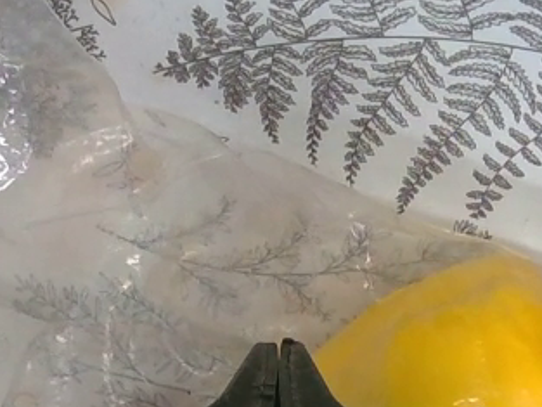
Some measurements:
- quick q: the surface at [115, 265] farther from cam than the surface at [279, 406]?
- Yes
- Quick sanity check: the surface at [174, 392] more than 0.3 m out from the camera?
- No
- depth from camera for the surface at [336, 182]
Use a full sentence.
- The distance from the camera to the surface at [336, 182] comes out to 0.204 m.
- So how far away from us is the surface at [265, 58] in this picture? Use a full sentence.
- The depth of the surface at [265, 58] is 0.199 m.
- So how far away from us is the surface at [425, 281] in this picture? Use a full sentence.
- Looking through the camera, the surface at [425, 281] is about 0.195 m away.
